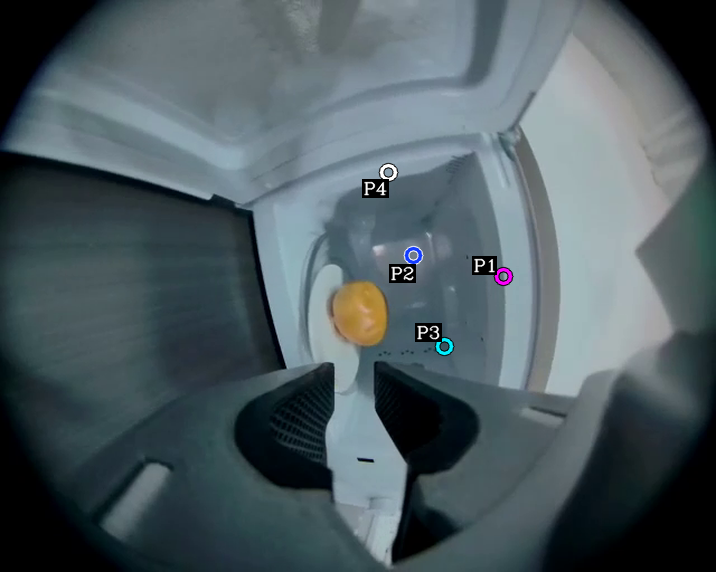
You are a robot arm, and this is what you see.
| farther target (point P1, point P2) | point P2 |
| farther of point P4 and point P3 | point P3 |
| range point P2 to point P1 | 10.4 inches |
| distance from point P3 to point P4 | 14.4 inches |
